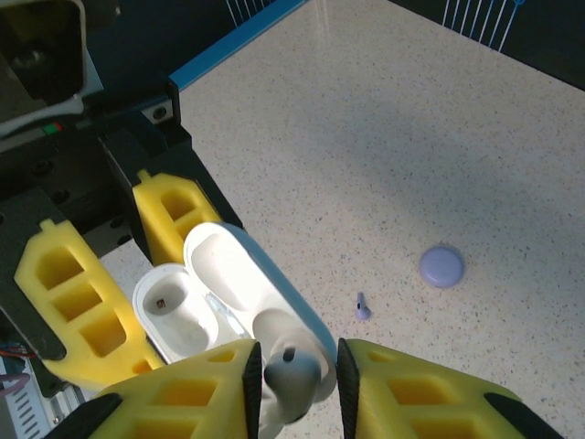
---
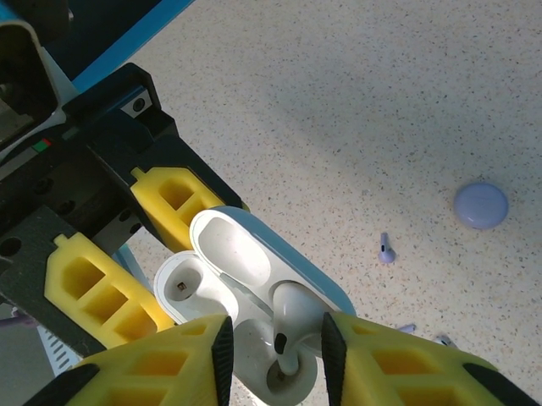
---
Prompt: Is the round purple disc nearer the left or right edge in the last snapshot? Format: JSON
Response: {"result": "right"}

